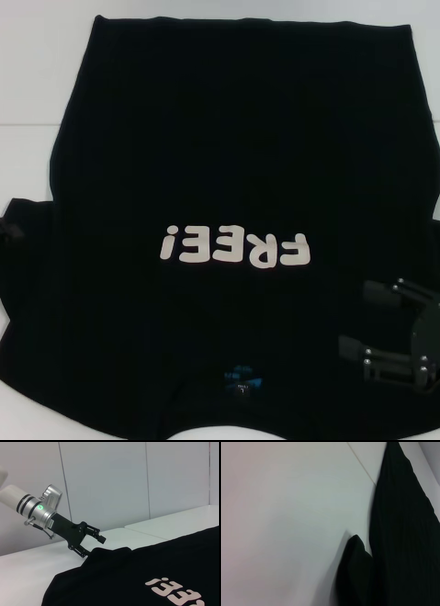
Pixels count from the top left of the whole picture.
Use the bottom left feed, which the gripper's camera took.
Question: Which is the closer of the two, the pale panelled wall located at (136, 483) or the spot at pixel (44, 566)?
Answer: spot at pixel (44, 566)

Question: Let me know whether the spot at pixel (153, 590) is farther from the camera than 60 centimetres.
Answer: No

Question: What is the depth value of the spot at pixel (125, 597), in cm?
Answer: 38.2

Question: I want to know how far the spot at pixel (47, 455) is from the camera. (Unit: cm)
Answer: 80.3

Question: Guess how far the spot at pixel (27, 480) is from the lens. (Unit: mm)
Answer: 792

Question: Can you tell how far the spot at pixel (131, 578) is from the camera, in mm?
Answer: 444

